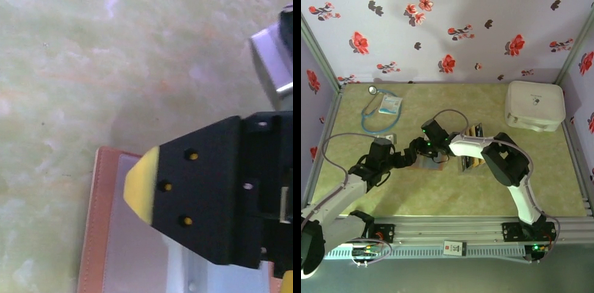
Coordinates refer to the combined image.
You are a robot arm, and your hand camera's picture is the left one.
Query: How far are the gripper fingertips from the card holder near <95, 242>?
Result: 3.9 inches
